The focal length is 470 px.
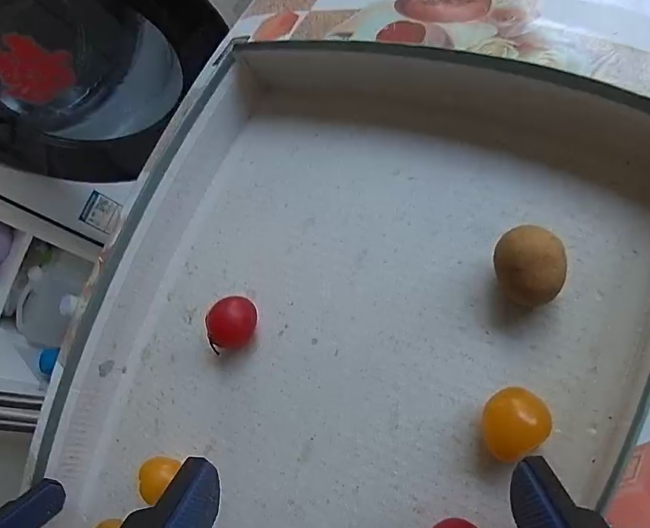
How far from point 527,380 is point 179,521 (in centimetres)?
11.2

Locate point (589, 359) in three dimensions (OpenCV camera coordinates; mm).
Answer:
(86, 29, 132)

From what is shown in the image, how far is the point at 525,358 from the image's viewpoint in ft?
0.460

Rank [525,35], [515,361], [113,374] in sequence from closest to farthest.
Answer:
[515,361]
[525,35]
[113,374]

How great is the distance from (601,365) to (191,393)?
161 millimetres

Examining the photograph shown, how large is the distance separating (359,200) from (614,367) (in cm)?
11.5

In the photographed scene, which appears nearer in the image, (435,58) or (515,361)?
(515,361)

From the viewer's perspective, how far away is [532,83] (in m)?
0.148

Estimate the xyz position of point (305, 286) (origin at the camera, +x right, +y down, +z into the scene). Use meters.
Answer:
(-0.007, 0.009, 0.184)

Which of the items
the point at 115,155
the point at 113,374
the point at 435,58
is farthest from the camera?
the point at 115,155

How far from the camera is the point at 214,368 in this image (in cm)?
18.9

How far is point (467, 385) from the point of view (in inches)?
5.69

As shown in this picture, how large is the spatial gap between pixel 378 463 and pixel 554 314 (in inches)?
3.08

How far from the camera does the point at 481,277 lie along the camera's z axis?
156 millimetres

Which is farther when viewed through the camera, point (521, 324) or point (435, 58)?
point (435, 58)

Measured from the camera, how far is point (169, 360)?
0.202 meters

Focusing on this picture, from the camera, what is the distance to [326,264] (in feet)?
0.603

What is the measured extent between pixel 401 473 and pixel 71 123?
828mm

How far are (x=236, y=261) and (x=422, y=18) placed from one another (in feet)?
0.516

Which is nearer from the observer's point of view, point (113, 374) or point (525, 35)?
point (525, 35)

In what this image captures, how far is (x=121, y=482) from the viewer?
0.629 feet

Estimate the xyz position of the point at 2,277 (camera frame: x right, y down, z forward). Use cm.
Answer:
(-65.0, -0.3, 78.2)

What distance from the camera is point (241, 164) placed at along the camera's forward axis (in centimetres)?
22.7
